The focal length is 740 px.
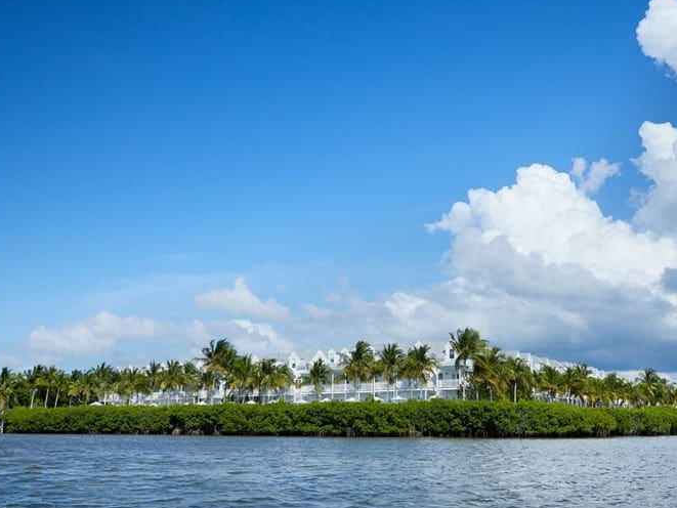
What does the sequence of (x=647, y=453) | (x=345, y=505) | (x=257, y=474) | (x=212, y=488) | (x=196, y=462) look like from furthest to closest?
1. (x=647, y=453)
2. (x=196, y=462)
3. (x=257, y=474)
4. (x=212, y=488)
5. (x=345, y=505)

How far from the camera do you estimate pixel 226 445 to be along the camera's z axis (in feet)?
234

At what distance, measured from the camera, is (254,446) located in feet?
225

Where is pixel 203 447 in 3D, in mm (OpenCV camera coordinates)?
(-12047, 17426, 66764)

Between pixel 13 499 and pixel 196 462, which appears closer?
pixel 13 499

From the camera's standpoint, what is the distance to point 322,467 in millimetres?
38687

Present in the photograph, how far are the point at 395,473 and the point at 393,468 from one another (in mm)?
3466

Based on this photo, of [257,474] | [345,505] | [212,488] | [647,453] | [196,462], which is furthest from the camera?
[647,453]

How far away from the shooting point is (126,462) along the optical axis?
43.7m

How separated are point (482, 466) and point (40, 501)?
2274cm

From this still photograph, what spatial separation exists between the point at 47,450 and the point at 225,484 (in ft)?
123

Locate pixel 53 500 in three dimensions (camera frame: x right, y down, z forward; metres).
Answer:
(-8.86, 7.74, 23.61)

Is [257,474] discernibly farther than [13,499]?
Yes

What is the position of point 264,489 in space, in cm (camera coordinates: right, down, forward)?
(-271, 875, 2732)

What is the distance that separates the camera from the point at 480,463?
133 feet

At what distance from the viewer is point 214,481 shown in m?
30.0

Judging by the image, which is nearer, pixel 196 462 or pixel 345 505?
pixel 345 505

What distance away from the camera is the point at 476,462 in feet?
136

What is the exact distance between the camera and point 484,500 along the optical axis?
74.3 feet

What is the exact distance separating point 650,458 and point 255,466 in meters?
27.8

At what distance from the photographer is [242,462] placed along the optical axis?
43.3 metres

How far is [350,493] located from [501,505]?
241 inches

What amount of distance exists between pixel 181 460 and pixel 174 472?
407 inches
